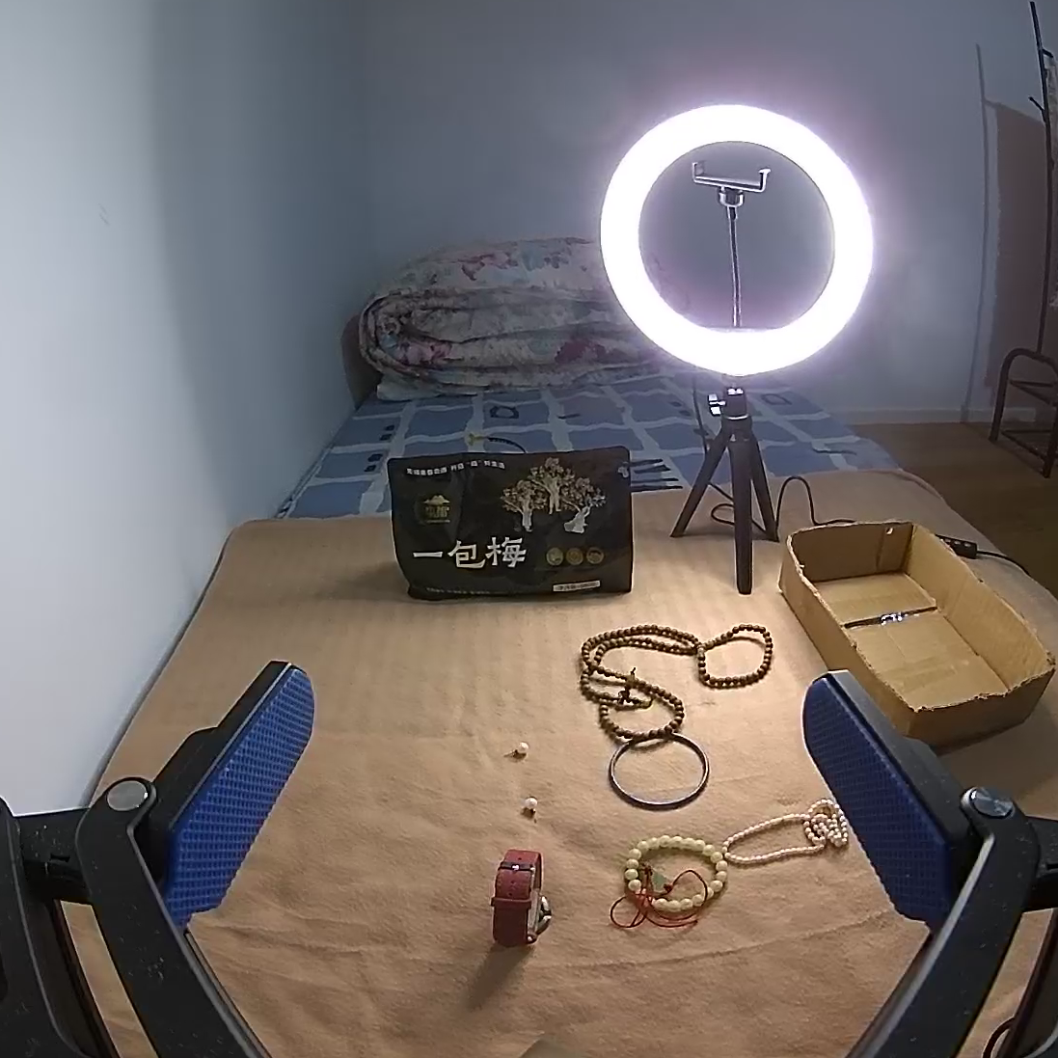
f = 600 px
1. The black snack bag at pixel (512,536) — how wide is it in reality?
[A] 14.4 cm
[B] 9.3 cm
A
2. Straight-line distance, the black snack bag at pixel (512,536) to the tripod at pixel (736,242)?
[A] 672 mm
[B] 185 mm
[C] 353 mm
C
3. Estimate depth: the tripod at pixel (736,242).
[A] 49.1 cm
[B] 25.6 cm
A
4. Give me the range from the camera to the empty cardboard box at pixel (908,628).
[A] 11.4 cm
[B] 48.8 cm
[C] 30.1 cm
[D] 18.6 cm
B
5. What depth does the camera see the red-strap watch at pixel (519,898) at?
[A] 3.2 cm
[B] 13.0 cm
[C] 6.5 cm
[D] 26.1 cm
D
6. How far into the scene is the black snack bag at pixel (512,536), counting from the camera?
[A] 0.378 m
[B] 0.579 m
B
